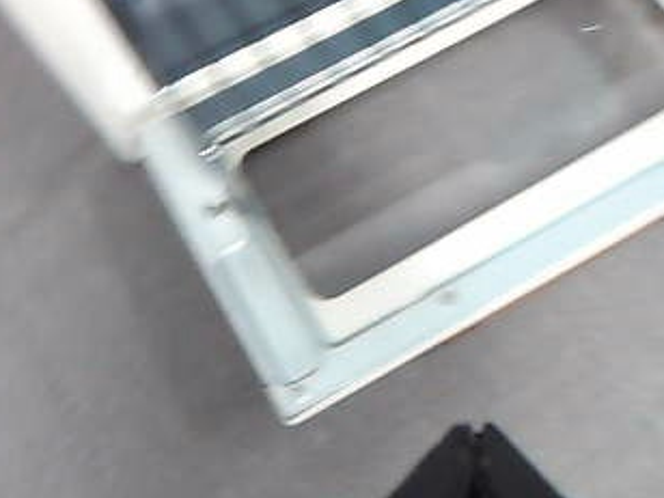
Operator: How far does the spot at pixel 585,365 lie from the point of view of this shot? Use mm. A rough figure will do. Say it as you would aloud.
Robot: Four hundred forty-two millimetres.
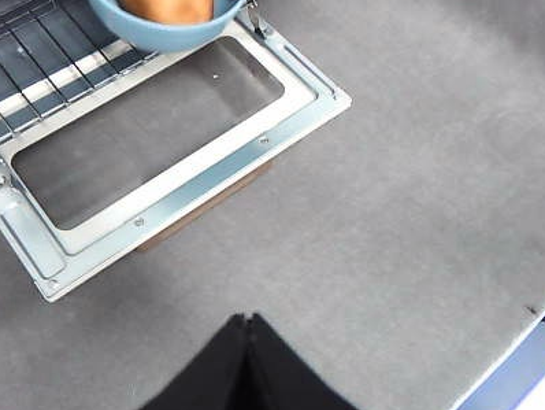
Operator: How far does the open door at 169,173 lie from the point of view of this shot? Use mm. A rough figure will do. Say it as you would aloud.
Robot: Four hundred eighty-eight millimetres.
